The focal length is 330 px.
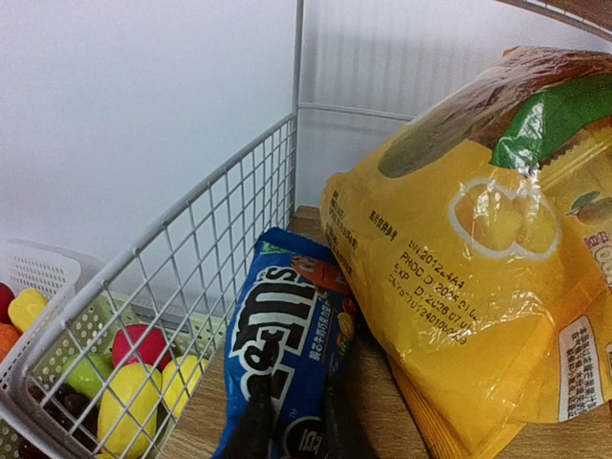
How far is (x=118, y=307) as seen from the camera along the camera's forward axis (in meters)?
0.368

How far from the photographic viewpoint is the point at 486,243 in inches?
2.99

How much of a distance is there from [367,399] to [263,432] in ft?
0.190

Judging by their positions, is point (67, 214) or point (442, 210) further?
point (67, 214)

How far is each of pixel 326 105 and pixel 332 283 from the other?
194 millimetres

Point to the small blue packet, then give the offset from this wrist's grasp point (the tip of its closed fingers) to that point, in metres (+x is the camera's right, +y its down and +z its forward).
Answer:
[288, 335], offset (-0.003, -0.021, 0.001)

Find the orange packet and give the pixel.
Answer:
[459, 288]

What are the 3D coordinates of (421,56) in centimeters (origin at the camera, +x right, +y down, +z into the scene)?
(9.9, -14.1, 23.0)

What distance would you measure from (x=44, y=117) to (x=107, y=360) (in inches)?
11.91

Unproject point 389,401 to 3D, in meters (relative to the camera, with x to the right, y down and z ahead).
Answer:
(0.034, 0.064, 0.110)

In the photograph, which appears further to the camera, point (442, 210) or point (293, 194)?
point (293, 194)

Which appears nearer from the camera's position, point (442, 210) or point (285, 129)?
point (442, 210)

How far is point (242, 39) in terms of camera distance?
24.3 cm

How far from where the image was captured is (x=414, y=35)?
0.730 feet

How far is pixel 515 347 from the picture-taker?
0.068 m

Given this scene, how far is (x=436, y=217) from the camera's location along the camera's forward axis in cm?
8.5

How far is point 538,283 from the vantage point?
0.220 feet

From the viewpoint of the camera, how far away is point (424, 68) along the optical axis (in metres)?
0.235

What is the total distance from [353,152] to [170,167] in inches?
7.23
